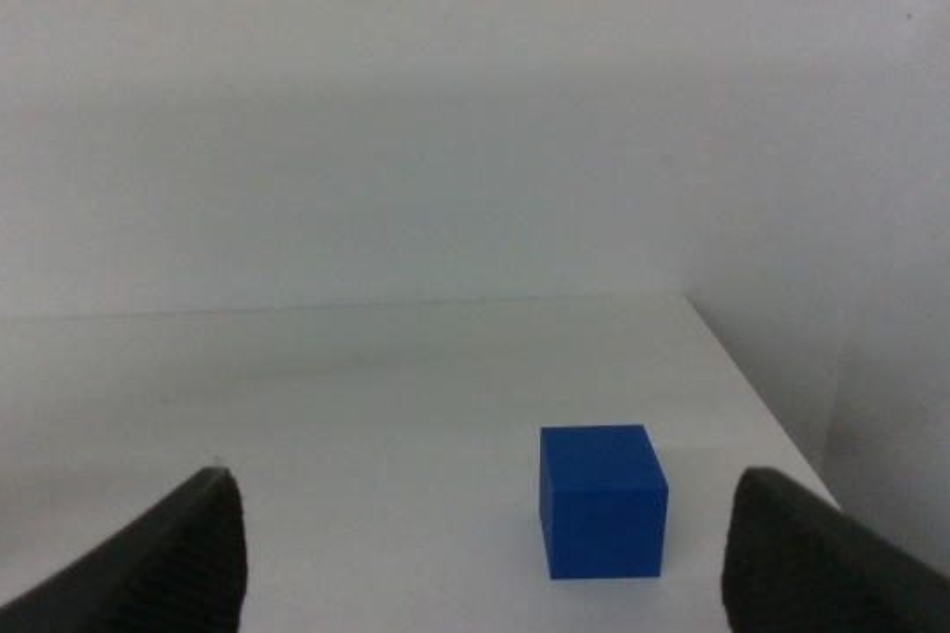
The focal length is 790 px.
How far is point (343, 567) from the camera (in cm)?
37.7
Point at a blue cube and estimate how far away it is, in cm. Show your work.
Pixel: (602, 502)
Edge pixels: (602, 427), (606, 578)
Size in pixels = √((606 − 602)² + (578 − 427)²) = 151 px
Real size ≈ 6.8 cm
Depth = focal length × real size ÷ size in pixels = 790 × 6.8 ÷ 151 = 35.6 cm
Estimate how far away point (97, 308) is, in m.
0.658
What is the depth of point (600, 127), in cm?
59.9
